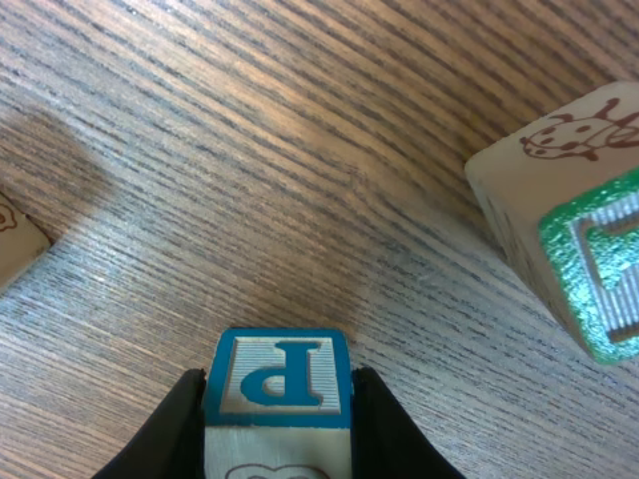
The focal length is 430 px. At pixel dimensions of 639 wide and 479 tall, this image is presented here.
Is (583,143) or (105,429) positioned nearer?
(583,143)

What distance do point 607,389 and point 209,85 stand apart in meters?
0.117

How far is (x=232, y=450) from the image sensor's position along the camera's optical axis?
0.074 meters

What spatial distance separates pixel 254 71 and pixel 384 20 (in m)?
0.024

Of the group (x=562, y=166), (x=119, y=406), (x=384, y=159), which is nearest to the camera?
(x=562, y=166)

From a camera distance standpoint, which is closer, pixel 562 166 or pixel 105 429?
pixel 562 166

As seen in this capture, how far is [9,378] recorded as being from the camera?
0.111 meters

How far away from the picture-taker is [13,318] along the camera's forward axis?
10.3 cm

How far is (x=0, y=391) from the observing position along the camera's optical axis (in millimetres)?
113

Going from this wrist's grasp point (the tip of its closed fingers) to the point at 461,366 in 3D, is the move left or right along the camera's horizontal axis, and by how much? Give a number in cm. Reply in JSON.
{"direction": "right", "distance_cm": 4.4}

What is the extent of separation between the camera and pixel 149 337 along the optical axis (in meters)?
0.105

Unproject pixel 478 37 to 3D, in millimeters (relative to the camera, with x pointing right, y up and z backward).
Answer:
(28, 35, -78)

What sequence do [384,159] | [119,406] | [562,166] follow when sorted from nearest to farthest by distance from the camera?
[562,166] < [384,159] < [119,406]

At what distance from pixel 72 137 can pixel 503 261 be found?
0.094 meters

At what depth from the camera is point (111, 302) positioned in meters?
0.101

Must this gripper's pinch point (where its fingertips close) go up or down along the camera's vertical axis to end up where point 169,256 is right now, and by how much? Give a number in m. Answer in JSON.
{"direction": "up", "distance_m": 0.030}

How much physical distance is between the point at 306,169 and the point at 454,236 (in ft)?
0.113

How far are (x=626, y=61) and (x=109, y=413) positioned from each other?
0.469ft

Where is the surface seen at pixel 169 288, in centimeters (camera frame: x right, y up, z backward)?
(-3.5, -1.1, -9.9)

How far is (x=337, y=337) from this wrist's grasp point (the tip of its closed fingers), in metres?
0.018

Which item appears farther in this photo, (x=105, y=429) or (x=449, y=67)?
(x=105, y=429)

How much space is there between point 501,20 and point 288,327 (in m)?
0.076

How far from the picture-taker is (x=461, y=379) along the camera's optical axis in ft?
0.363

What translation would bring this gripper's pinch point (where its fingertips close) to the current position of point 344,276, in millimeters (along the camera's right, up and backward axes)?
(15, 26, -3)

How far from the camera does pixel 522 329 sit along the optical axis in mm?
104

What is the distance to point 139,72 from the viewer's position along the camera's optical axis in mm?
79

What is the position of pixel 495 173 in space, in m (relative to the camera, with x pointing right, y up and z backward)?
(0.030, 0.011, -0.076)
